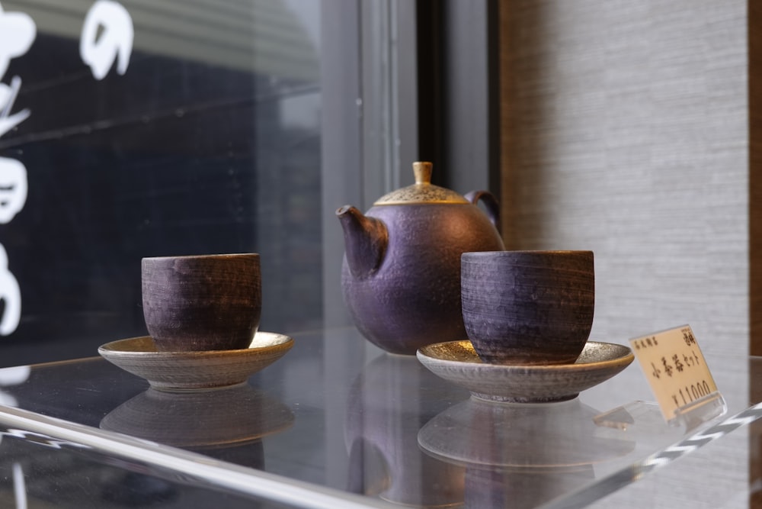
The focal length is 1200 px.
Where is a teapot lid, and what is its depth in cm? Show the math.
Location: (421, 190)
Opposite edges: (376, 200), (469, 201)
Size in pixels = sqrt((469 - 376)^2 + (201 - 200)^2) = 93 px
True size: about 6.4 cm
Depth = focal length * true size / size in pixels = 1200 * 6.4 / 93 = 82.6 cm
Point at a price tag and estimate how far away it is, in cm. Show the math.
Location: (674, 369)
Opposite edges: (656, 333), (693, 405)
Size in pixels = sqrt((693 - 656)^2 + (405 - 333)^2) = 81 px
True size: about 4.1 cm
Depth = focal length * true size / size in pixels = 1200 * 4.1 / 81 = 60.7 cm
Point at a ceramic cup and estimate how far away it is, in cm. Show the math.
Location: (528, 304)
Opposite edges: (462, 303), (593, 306)
Size in pixels = sqrt((593 - 462)^2 + (306 - 303)^2) = 131 px
True size: about 6.6 cm
Depth = focal length * true size / size in pixels = 1200 * 6.6 / 131 = 60.5 cm
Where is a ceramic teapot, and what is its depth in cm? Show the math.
Location: (414, 262)
Opposite edges: (374, 343), (447, 190)
Size in pixels = sqrt((447 - 374)^2 + (343 - 190)^2) = 170 px
True size: about 11.1 cm
Depth = focal length * true size / size in pixels = 1200 * 11.1 / 170 = 78.4 cm
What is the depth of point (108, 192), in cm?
103.1
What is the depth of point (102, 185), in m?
1.025
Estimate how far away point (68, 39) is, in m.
0.999
